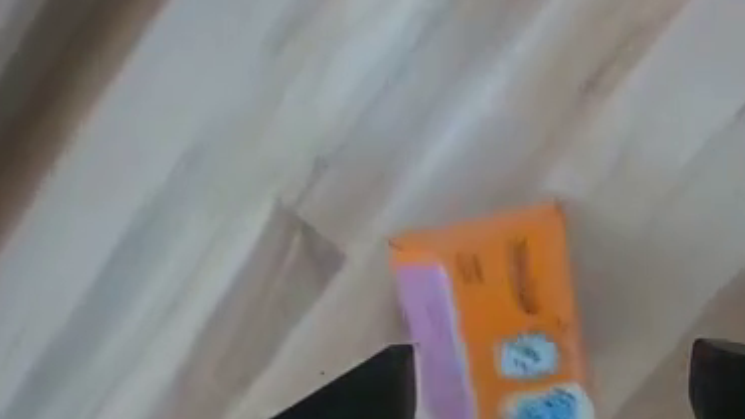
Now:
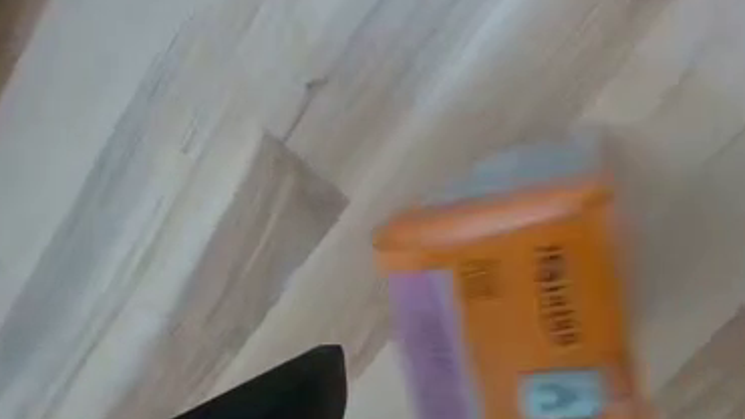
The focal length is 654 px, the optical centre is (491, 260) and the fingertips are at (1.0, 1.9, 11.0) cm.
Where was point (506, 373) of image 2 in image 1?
[488, 340]
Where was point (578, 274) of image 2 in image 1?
[539, 264]
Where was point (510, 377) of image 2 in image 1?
[490, 343]
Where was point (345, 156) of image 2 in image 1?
[345, 221]
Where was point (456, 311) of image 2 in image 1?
[450, 294]
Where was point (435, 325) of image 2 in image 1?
[436, 306]
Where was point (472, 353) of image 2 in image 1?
[462, 325]
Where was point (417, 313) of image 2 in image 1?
[422, 297]
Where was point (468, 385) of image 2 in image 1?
[460, 351]
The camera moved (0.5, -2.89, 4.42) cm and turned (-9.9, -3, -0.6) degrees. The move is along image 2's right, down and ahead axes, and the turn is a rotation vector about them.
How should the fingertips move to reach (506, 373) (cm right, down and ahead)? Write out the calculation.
In image 1: (488, 340)
Lens distortion: small
Without the rotation = (488, 340) rotated by (9.9, 3, 0.6) degrees = (522, 227)
Parallax in y = 227 - 373 = -146 px
Pixels from centre = 227 - 260 = -33 px
Depth = (focal length * move down - pixels from centre * move ahead) / parallax = (654 * (-2.89) - (-33) * 4.42) / (-146) = (-1890.06 - (-145.86)) / (-146) = -1744.2 / (-146) = 11.9 cm
Right of the camera = (x - centre x) * depth / focal length = (506 - 491) * 11.9 / 654 = 0.3 cm
Down from the camera = (y - centre y) * depth / focal length = (373 - 260) * 11.9 / 654 = 2.1 cm
Offset = (right, down, depth) - fingertips = (0.3, 2.1, 11.9) - (1.0, 1.9, 11.0) = (-0.7, 0.2, 0.9) cm
Is that point where the fingertips would close? maybe
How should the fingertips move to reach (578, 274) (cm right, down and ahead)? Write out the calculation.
In image 1: (539, 264)
Lens distortion: small
Without the rotation = (539, 264) rotated by (9.9, 3, 0.6) degrees = (575, 150)
Parallax in y = 150 - 274 = -124 px
Pixels from centre = 150 - 260 = -110 px
Depth = (focal length * move down - pixels from centre * move ahead) / parallax = (654 * (-2.89) - (-110) * 4.42) / (-124) = (-1890.06 - (-486.2)) / (-124) = -1403.86 / (-124) = 11.3 cm
Right of the camera = (x - centre x) * depth / focal length = (578 - 491) * 11.3 / 654 = 1.5 cm
Down from the camera = (y - centre y) * depth / focal length = (274 - 260) * 11.3 / 654 = 0.2 cm
Offset = (right, down, depth) - fingertips = (1.5, 0.2, 11.3) - (1.0, 1.9, 11.0) = (0.5, -1.7, 0.3) cm
Is that point where the fingertips would close? maybe
